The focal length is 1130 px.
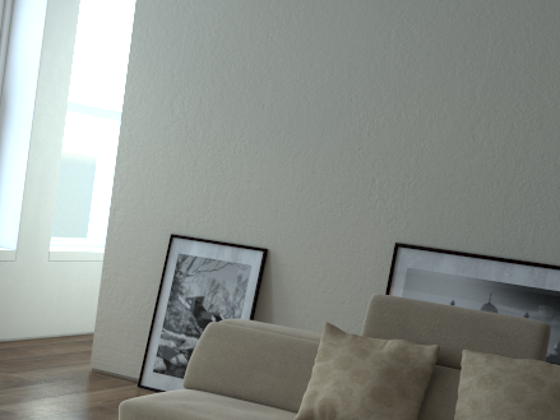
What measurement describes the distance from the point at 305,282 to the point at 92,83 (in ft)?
11.2

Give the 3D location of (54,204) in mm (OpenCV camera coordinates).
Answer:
(-1726, -38, 8546)

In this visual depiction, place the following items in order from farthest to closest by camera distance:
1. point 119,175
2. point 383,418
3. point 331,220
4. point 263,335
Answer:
point 119,175 > point 331,220 > point 263,335 > point 383,418

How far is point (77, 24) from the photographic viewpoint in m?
8.53

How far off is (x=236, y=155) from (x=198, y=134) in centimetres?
31

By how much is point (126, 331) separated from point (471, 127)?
2.61 metres

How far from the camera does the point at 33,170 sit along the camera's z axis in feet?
27.1

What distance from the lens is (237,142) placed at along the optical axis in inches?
280

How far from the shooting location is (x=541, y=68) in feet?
20.7

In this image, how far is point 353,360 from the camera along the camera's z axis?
15.9 ft

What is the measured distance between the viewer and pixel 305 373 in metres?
5.06

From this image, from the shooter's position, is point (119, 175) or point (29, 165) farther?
point (29, 165)

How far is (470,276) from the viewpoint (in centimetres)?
640

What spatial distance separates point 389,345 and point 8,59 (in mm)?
4561

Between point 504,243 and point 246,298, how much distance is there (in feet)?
5.24

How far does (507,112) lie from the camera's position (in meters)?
6.38

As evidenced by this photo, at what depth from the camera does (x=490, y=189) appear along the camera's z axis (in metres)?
6.41

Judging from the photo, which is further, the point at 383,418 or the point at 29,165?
the point at 29,165

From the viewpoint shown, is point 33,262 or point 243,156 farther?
point 33,262

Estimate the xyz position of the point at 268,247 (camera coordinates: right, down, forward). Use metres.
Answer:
(-0.07, 0.23, 6.99)

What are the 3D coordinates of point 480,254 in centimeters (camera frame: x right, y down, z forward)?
(110, 25, 640)

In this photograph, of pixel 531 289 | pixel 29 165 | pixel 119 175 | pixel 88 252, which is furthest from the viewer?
pixel 88 252

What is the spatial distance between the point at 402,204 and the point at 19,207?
3060 millimetres
